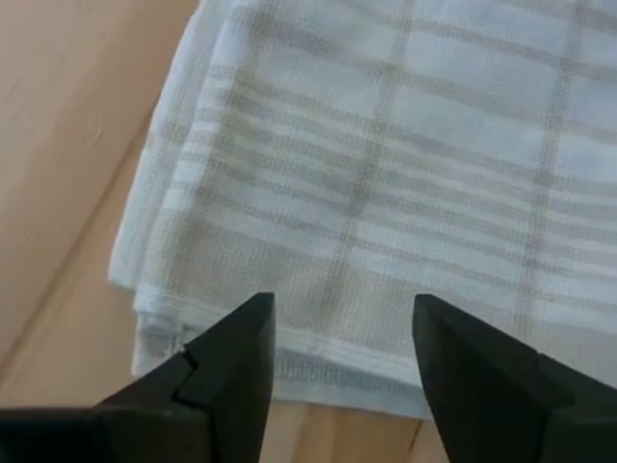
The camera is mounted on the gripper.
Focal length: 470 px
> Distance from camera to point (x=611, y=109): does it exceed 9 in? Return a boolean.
False
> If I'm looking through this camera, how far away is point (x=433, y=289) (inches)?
6.0 in
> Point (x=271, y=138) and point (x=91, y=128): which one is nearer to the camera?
Point (x=271, y=138)
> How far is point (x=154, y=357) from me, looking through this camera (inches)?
6.3 in
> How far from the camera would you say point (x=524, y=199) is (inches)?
6.3 in
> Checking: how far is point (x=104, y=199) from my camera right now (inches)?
6.9 in
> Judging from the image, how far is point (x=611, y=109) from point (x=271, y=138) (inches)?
4.8 in
